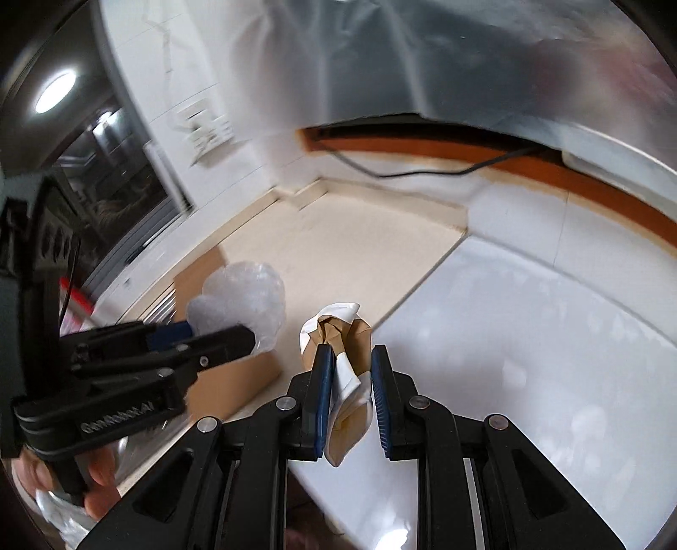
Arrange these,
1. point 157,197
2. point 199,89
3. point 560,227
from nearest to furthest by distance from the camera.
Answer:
1. point 560,227
2. point 199,89
3. point 157,197

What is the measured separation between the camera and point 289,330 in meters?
0.318

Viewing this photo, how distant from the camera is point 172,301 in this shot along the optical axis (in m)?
0.497

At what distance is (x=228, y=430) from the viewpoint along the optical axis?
6.8 cm

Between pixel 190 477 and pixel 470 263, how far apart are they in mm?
331

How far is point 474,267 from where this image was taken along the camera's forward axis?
293mm

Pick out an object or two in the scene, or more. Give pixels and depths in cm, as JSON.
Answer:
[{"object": "white slab", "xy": [529, 321], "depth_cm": 22.3}]

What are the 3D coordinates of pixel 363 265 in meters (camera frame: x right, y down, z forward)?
(0.023, -0.033, 0.355)

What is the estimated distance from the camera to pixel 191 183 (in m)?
0.529

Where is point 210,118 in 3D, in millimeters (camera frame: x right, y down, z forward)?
(-335, -418, 471)

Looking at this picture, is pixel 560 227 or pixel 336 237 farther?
pixel 336 237

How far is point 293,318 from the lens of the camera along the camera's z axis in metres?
0.330

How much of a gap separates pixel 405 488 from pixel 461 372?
11.8 cm

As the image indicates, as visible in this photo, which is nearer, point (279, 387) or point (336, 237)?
point (279, 387)

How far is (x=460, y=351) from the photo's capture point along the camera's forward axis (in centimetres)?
23.3

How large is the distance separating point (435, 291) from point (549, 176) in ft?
0.633

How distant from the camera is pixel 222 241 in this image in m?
0.577

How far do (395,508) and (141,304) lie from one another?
27.96 inches
